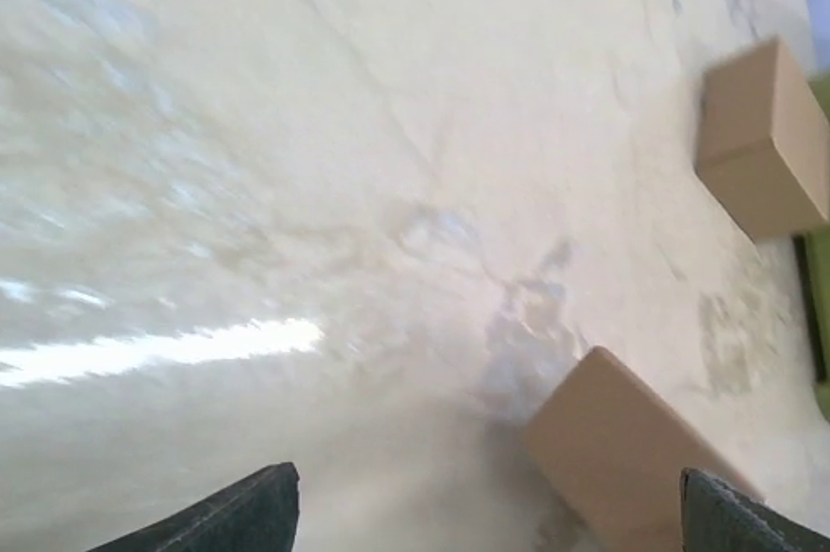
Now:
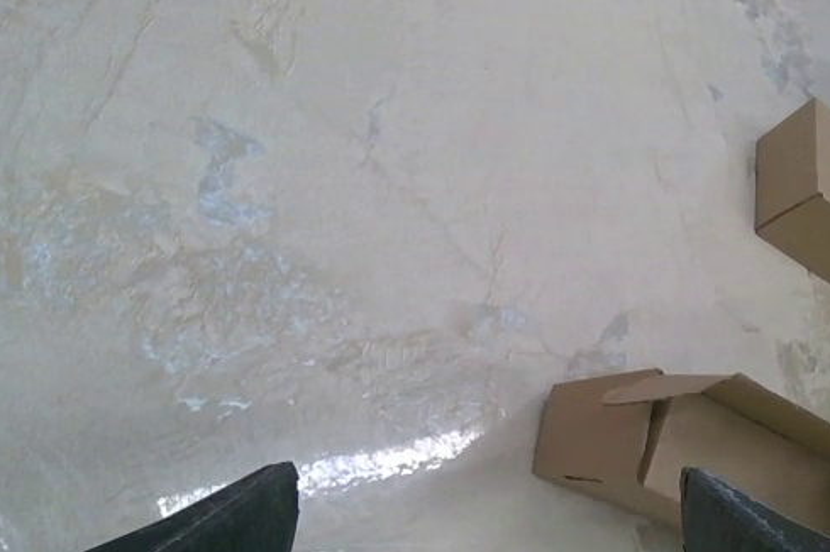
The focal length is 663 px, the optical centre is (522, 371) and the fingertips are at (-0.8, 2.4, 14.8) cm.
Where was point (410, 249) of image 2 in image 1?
[339, 117]
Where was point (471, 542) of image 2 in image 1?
[383, 493]
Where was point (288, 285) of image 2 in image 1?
[170, 133]
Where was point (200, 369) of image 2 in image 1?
[27, 239]
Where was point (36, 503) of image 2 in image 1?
out of view
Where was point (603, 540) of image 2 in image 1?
[523, 496]
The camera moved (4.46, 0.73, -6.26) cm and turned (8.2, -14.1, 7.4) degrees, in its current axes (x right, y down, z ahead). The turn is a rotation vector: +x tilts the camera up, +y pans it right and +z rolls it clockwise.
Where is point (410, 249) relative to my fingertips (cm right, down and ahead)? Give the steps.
In image 1: (339, 117)
Lens distortion: small
Without the rotation = (339, 117) rotated by (-8.2, 14.1, -7.4) degrees = (488, 242)
Parallax in x = 488 - 410 = 78 px
Pixels from centre = 488 - 522 = -34 px
Depth = (focal length * move right - pixels from centre * move ahead) / parallax = (663 * 4.46 - (-34) * (-6.26)) / 78 = (2956.98 - 212.84) / 78 = 2744.14 / 78 = 35.2 cm
Right of the camera = (x - centre x) * depth / focal length = (410 - 522) * 35.2 / 663 = -5.9 cm
Down from the camera = (y - centre y) * depth / focal length = (249 - 371) * 35.2 / 663 = -6.5 cm
Offset = (right, down, depth) - fingertips = (-5.9, -6.5, 35.2) - (-0.8, 2.4, 14.8) = (-5.1, -8.9, 20.4) cm
Is that point where the fingertips would close? no
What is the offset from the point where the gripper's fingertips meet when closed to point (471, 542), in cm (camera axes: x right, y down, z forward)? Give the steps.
In image 1: (383, 493)
Lens distortion: small
Without the rotation = (383, 493) rotated by (-8.2, 14.1, -7.4) degrees = (569, 598)
Parallax in x = 569 - 471 = 98 px
Pixels from centre = 569 - 522 = 47 px
Depth = (focal length * move right - pixels from centre * move ahead) / parallax = (663 * 4.46 - 47 * (-6.26)) / 98 = (2956.98 - (-294.22)) / 98 = 3251.2 / 98 = 33.2 cm
Right of the camera = (x - centre x) * depth / focal length = (471 - 522) * 33.2 / 663 = -2.6 cm
Down from the camera = (y - centre y) * depth / focal length = (542 - 371) * 33.2 / 663 = 8.6 cm
Offset = (right, down, depth) - fingertips = (-2.6, 8.6, 33.2) - (-0.8, 2.4, 14.8) = (-1.8, 6.2, 18.4) cm
Is that point where the fingertips would close? no
